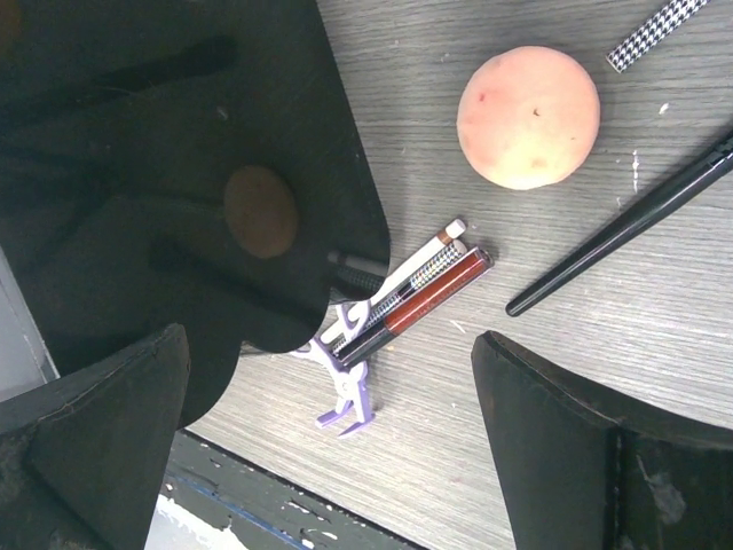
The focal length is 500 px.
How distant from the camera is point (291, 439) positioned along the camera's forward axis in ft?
1.251

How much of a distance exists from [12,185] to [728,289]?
10.02 inches

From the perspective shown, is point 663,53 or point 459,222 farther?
point 459,222

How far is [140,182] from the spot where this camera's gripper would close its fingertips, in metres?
0.080

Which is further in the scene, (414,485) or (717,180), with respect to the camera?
(414,485)

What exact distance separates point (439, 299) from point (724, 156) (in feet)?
0.426

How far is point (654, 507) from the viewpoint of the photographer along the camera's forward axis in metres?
0.067

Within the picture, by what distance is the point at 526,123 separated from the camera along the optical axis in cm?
21.3

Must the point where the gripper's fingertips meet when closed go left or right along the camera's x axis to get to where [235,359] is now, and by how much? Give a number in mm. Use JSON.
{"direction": "left", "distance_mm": 36}

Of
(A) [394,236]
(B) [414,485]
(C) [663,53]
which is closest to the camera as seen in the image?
(C) [663,53]

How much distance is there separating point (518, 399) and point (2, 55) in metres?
0.160

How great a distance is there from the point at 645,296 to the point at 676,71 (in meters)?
0.091

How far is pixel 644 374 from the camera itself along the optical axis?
0.233 meters

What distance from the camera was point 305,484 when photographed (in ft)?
1.279

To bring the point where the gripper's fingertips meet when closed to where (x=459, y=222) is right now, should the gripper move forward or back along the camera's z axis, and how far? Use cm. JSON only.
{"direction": "forward", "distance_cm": 10.3}

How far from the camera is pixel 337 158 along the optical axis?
266 millimetres

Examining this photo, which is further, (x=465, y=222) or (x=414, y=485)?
(x=414, y=485)

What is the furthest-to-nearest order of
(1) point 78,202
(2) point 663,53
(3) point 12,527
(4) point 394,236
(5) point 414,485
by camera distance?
(5) point 414,485, (4) point 394,236, (2) point 663,53, (1) point 78,202, (3) point 12,527

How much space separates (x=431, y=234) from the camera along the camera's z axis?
265 mm

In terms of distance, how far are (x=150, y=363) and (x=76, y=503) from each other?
39 mm

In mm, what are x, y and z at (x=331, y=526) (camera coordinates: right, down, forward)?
(-28, 201, 391)

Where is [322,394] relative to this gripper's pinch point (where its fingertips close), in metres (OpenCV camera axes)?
(-0.020, 0.065, 0.199)

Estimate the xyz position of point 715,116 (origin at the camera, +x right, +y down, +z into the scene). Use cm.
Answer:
(12.9, -5.9, 19.1)

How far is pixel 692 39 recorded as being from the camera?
187mm

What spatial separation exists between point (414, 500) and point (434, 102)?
9.98 inches

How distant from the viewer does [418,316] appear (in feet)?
0.870

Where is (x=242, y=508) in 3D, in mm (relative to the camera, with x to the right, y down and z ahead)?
(-115, 217, 449)
